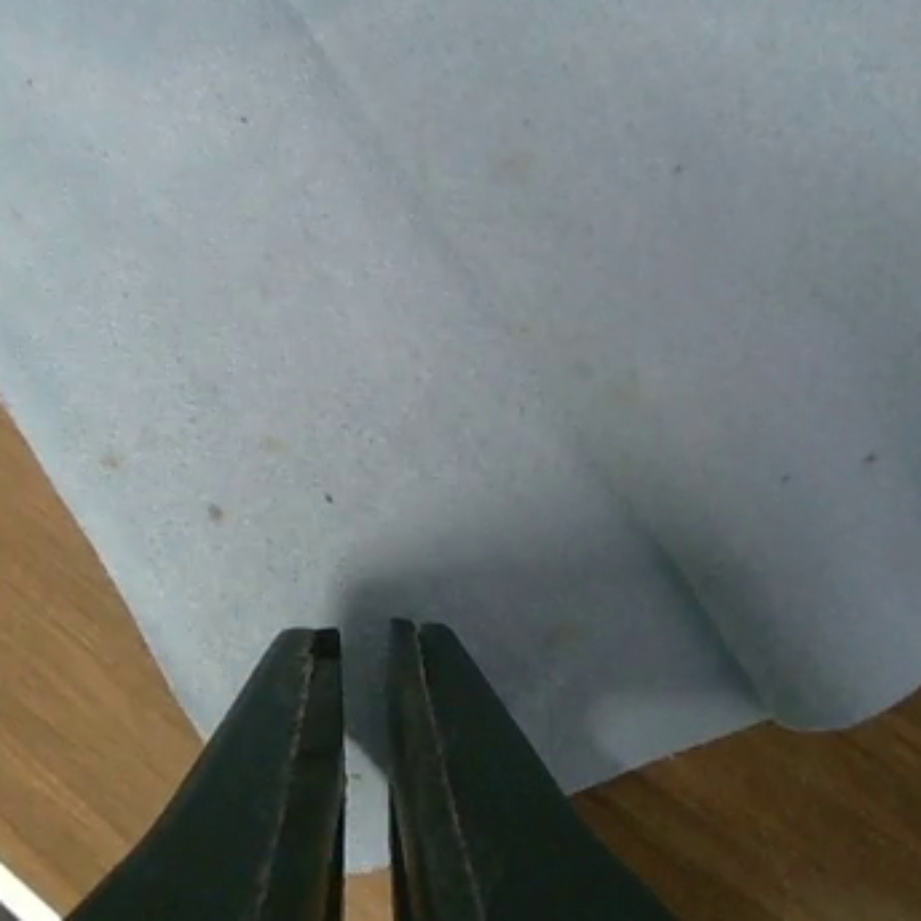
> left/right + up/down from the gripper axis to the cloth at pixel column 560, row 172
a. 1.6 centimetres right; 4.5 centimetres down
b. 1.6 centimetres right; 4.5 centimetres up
b.
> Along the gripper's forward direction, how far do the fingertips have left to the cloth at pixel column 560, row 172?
1.0 centimetres
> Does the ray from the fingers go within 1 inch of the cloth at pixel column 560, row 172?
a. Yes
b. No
b.
